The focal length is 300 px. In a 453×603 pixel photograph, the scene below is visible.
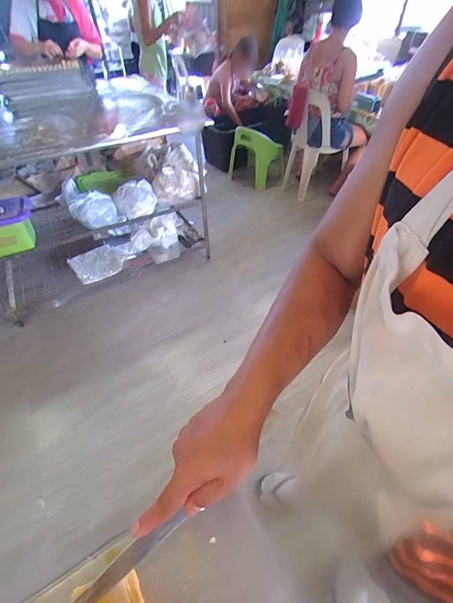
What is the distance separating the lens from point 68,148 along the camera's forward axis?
132.4cm

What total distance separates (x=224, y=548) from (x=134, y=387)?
1.185m

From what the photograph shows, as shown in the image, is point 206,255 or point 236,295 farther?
point 206,255

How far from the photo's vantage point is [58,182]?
227.1cm

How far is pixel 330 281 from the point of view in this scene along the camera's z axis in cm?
34.5

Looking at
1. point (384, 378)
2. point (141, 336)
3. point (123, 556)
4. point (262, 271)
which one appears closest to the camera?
point (384, 378)

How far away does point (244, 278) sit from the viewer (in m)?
1.994

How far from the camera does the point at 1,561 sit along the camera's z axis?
1012mm

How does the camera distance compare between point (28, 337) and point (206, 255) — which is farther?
point (206, 255)

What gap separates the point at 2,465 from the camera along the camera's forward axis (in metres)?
1.229

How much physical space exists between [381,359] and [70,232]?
1.769 m

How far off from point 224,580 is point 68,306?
1.873 meters

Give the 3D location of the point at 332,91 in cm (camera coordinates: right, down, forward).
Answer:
(80.8, -160.6, 226.0)

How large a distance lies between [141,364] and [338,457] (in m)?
1.251

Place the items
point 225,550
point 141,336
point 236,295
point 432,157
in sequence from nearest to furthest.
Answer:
point 432,157
point 225,550
point 141,336
point 236,295

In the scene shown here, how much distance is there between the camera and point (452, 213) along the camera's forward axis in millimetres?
174

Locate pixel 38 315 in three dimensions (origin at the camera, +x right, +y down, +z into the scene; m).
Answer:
(-1.149, 0.083, 1.807)

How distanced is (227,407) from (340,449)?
0.217 m

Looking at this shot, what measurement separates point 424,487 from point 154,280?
1.818 m

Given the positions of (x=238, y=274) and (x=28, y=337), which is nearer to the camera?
(x=28, y=337)

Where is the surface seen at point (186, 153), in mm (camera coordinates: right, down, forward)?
(-233, -872, 1747)

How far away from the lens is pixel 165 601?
0.981 feet

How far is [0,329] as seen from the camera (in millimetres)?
1773
